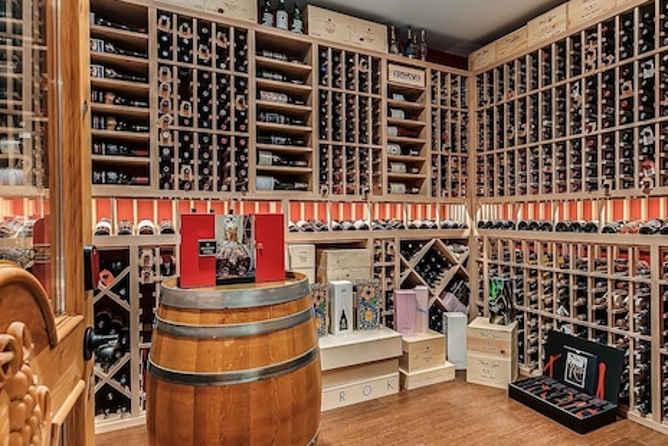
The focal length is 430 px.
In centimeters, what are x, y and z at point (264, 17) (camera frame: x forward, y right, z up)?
(358, -56, 169)

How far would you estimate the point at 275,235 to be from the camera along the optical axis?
76.5 inches

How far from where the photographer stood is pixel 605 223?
3.07 metres

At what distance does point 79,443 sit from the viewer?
1.25 metres

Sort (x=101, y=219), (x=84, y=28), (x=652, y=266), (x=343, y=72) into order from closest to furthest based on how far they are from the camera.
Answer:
(x=84, y=28), (x=652, y=266), (x=101, y=219), (x=343, y=72)

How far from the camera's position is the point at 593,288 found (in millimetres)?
3072

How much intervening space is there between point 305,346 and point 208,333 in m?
0.40

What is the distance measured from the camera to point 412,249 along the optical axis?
420 centimetres

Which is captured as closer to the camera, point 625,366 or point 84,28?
point 84,28

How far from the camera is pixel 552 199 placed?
3.46 meters

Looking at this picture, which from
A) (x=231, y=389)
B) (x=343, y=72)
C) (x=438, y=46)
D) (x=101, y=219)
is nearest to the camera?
(x=231, y=389)

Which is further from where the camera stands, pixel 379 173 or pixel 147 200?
pixel 379 173

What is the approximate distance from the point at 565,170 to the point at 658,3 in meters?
1.29

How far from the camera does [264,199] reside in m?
3.52

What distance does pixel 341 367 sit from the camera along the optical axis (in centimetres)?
321

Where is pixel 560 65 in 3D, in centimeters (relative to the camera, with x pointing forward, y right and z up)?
(340, 191, 132)

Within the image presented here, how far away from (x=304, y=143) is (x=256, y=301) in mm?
2326

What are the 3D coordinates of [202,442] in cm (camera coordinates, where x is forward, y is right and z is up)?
(163, -48, -81)

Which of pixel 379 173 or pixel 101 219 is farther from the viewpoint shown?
pixel 379 173

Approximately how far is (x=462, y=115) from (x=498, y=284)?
5.87 ft

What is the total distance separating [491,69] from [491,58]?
11 cm

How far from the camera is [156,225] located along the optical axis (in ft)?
10.7

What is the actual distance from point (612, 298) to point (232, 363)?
273 centimetres
